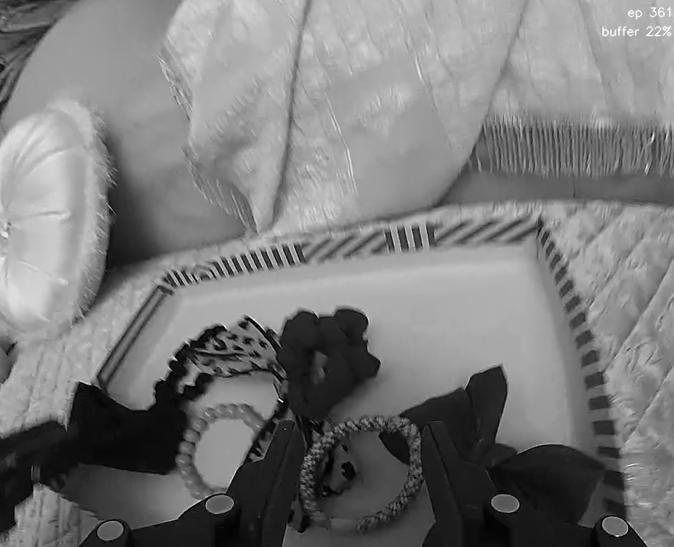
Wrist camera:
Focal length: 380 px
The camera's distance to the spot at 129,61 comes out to 40.1 cm.
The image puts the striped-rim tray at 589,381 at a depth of 13.7 cm.
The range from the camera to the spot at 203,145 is 36.8 cm.
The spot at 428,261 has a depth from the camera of 26.8 cm.
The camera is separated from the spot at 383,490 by 15.1 cm.
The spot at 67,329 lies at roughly 43.1 cm from the camera.
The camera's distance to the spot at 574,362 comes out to 15.7 cm.
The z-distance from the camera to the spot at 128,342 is 28.4 cm.
